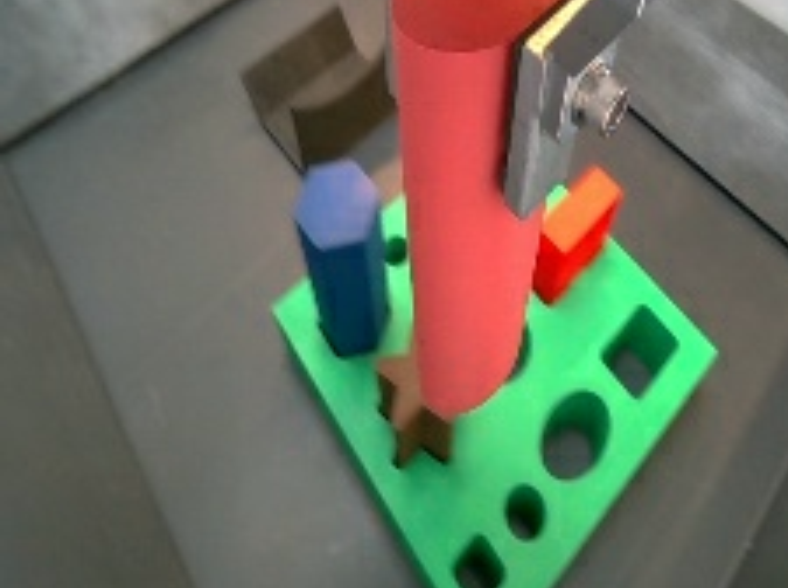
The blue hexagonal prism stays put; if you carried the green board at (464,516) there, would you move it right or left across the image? left
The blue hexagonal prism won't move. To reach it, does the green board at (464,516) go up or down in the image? up
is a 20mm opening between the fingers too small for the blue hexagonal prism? Yep.
